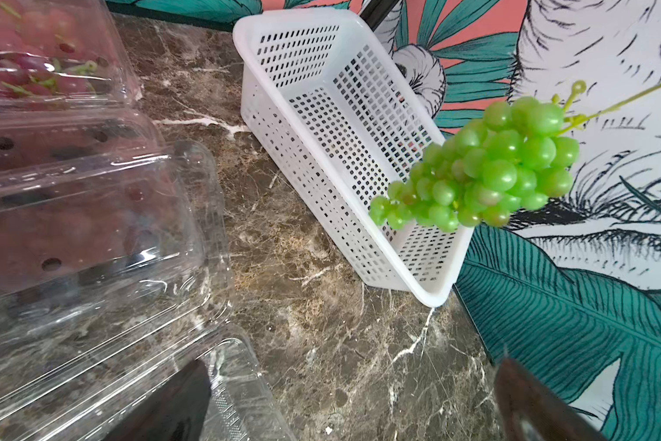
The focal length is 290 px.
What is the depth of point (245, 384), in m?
0.27
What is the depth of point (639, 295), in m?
0.42
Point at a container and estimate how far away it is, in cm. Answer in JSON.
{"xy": [3, 56], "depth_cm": 19.6}
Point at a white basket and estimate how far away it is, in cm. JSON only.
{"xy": [337, 117], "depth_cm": 48.2}
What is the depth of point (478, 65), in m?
0.49
